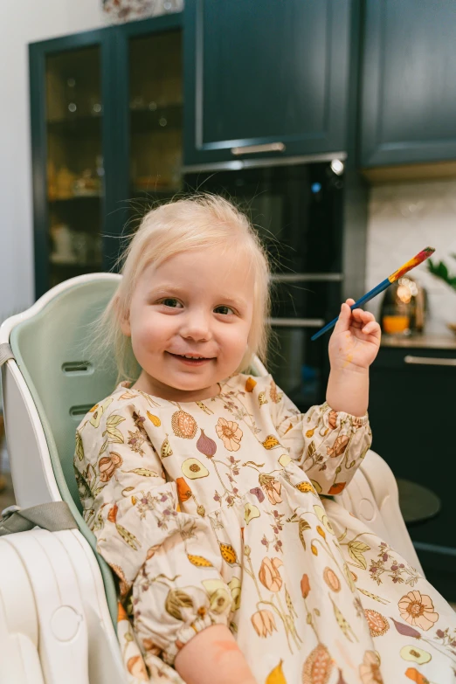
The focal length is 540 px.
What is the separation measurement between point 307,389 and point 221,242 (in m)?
1.14

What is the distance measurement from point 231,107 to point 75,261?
3.44 ft

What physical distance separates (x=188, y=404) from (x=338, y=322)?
26 cm

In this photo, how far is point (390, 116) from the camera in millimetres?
1742

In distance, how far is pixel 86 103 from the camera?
7.95 ft

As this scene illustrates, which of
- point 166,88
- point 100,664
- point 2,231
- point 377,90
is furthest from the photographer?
point 2,231

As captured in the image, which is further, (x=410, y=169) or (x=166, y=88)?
(x=166, y=88)

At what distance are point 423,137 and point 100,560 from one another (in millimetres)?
1615

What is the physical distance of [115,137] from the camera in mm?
2305

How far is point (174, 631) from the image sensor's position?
1.82 feet

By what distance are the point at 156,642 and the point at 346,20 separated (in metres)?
1.81

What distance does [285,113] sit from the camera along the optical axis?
1.82 metres

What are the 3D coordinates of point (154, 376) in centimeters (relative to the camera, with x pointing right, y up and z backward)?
(-11, -5, -80)

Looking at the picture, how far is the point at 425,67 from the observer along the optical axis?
5.53 ft

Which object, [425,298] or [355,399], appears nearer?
[355,399]

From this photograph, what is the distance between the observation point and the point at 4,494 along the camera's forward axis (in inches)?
96.5

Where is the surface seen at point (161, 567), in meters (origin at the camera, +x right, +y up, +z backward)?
(-0.07, -0.25, -0.59)

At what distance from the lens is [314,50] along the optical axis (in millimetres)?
1757

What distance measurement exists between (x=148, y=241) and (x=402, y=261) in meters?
1.53

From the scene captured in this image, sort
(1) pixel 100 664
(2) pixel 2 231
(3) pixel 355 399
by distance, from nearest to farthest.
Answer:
(1) pixel 100 664 → (3) pixel 355 399 → (2) pixel 2 231

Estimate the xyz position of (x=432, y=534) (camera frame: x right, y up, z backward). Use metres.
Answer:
(0.65, -0.61, -1.71)

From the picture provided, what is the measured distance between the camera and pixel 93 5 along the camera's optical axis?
2592 mm

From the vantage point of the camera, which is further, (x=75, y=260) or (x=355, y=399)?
(x=75, y=260)
